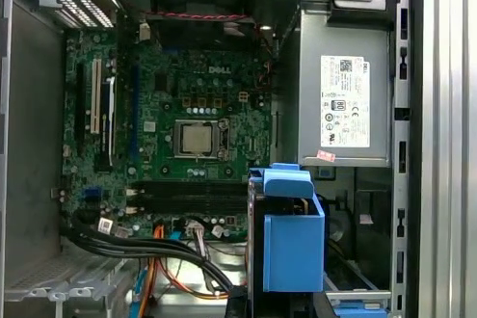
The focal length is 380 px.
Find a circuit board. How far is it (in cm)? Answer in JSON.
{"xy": [162, 121], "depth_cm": 45.1}
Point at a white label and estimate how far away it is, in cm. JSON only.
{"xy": [346, 117], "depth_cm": 32.4}
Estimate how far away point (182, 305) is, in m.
0.467
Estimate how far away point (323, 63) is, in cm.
32.3
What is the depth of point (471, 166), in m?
0.496
